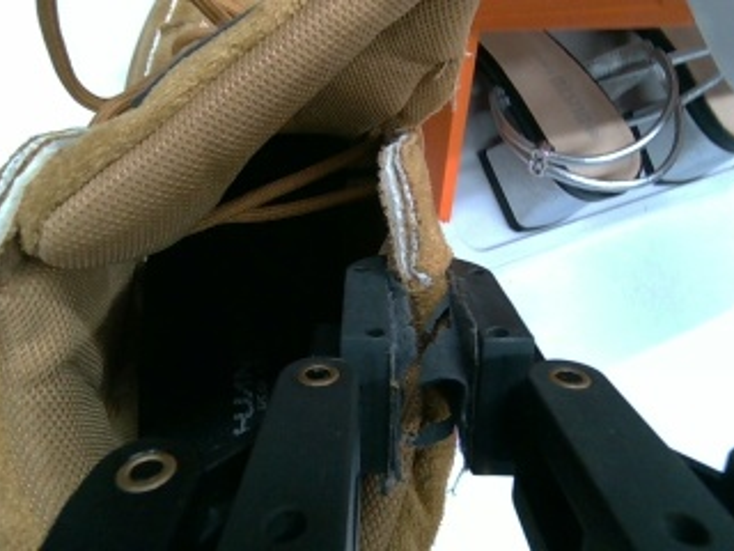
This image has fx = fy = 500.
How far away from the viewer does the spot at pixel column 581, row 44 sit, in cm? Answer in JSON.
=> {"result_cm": 25.4}
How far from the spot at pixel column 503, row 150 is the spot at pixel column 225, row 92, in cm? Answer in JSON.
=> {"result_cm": 20.7}
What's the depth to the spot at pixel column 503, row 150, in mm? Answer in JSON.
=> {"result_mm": 252}
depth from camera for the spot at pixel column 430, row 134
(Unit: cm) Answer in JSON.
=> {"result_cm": 23.1}
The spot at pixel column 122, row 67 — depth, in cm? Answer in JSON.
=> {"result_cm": 23.7}
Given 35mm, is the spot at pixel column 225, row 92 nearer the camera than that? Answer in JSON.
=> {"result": false}
